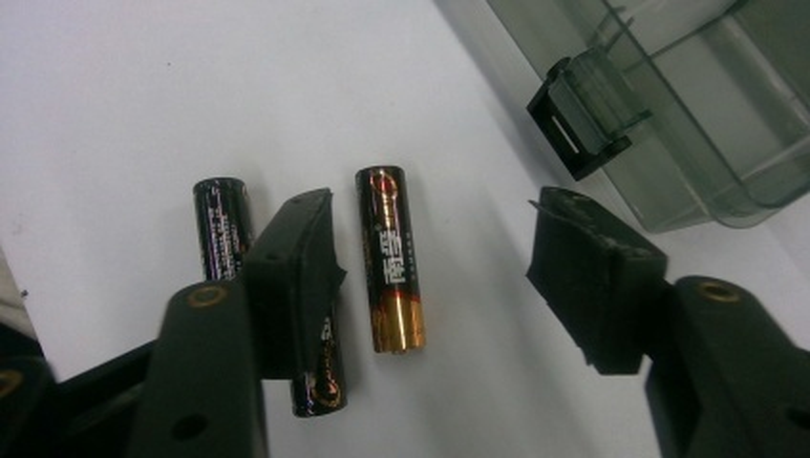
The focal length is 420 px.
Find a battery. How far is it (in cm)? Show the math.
Location: (392, 281)
Endpoints: (380, 166), (400, 354)
Size in the image = √((400 - 380)² + (354 - 166)²) = 189 px
True size ≈ 5.1 cm
Depth = focal length × true size / size in the image = 420 × 5.1 / 189 = 11.3 cm
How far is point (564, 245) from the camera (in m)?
0.08
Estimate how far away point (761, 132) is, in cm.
12.5
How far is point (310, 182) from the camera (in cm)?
12.6
